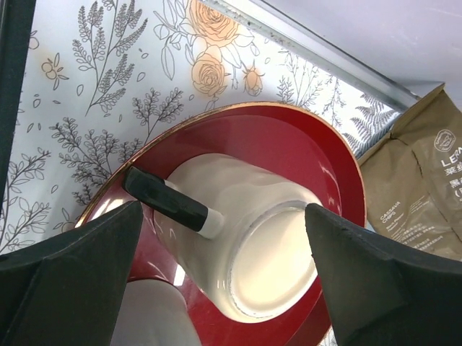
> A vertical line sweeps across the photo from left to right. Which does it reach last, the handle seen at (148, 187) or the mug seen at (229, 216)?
the mug
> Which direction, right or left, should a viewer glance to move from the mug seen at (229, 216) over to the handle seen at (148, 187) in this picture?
left
